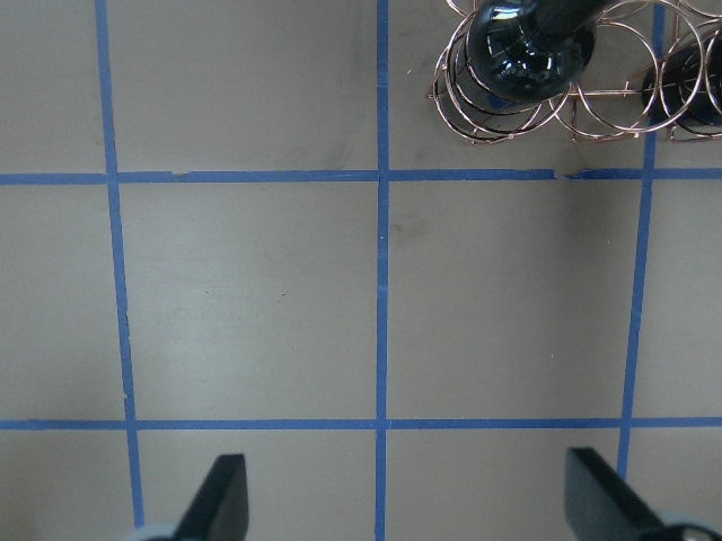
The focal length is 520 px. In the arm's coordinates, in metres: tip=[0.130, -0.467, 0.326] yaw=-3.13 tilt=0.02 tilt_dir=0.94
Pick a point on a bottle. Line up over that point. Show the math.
Bottle: pixel (530, 47)
Spot straight below the gripper: (382, 293)
Gap right in the picture ≈ 0.078 m
Gap up in the picture ≈ 0.162 m
Picture right, in the arm's axes = (cos(yaw), sin(yaw)) = (cos(-3.13), sin(-3.13)) = (-1.000, -0.012)
Picture up, in the arm's axes = (-sin(yaw), cos(yaw)) = (0.012, -1.000)
Move = gap right * picture right + gap up * picture up = 0.078 * (-1.000, -0.012) + 0.162 * (0.012, -1.000) = (-0.076, -0.163) m
New position = tip + move = (0.130, -0.467) + (-0.076, -0.163) = (0.054, -0.630) m
Length of the move = sqrt((-0.076)^2 + (-0.163)^2) = 0.180 m
Lined up before the move (within 0.02 m)? 0.180 >= 0.02, so no
